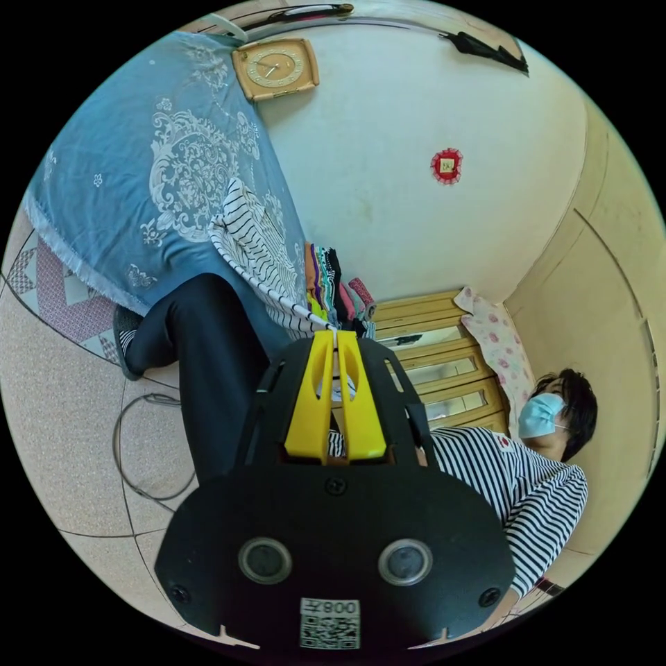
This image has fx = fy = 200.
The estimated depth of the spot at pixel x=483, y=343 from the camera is 2.1 m.
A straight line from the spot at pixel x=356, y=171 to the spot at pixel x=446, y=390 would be 2.4 m long.
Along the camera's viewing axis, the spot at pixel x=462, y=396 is 2.0 m out.
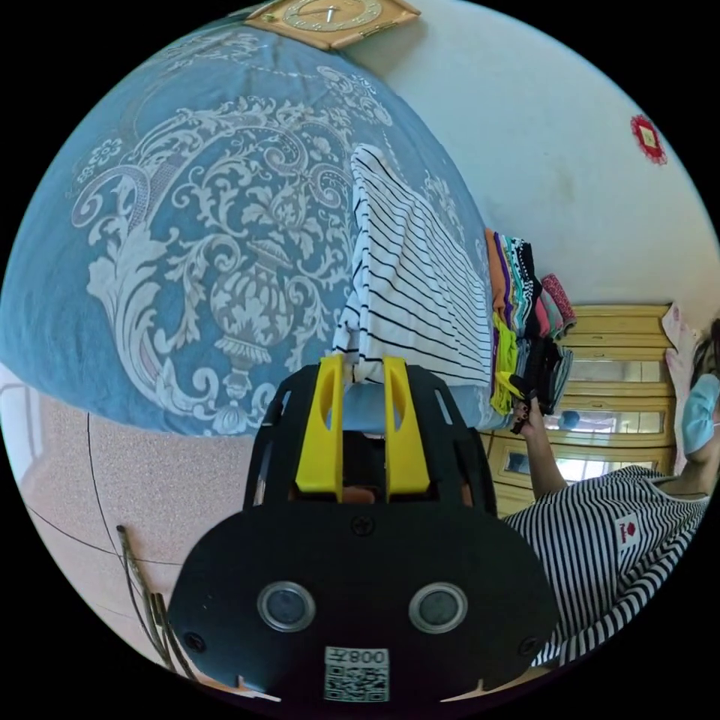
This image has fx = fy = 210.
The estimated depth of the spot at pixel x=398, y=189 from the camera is 0.4 m.
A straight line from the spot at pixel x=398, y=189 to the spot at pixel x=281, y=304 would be 0.4 m long.
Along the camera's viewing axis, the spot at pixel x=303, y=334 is 0.2 m out.
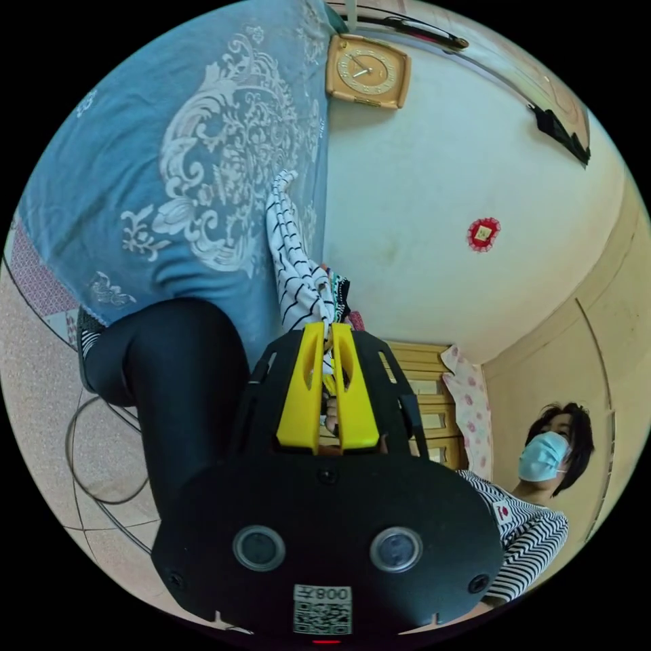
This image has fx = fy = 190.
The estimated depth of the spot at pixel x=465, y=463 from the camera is 1.7 m.
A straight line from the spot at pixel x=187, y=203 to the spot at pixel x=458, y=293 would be 2.3 m long.
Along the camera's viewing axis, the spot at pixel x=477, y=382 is 2.4 m out.
